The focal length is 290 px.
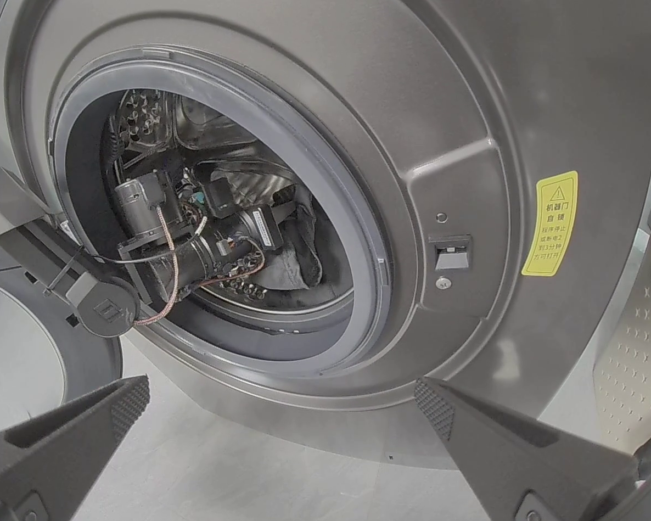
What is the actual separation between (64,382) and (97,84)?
0.394 metres

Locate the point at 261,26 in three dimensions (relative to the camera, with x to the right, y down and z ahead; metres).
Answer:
(-0.023, -0.095, 0.091)

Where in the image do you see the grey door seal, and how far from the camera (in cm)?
(364, 254), 15.5 cm

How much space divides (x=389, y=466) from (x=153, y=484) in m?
0.504

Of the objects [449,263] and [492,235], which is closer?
[492,235]

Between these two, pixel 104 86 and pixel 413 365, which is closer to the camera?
pixel 104 86

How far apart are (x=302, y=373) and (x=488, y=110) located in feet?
0.866

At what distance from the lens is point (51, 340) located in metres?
0.258

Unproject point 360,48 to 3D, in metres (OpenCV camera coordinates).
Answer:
(0.016, -0.078, 0.090)

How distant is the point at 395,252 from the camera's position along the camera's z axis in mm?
155

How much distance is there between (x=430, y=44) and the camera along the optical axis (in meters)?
0.082

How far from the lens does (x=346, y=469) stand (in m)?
0.458

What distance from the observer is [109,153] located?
227mm

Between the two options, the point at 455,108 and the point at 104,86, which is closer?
the point at 455,108

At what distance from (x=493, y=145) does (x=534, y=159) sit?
0.059 ft

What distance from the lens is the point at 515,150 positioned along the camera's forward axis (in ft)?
0.323

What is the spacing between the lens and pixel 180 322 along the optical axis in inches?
12.85

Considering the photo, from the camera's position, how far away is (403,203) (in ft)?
0.444
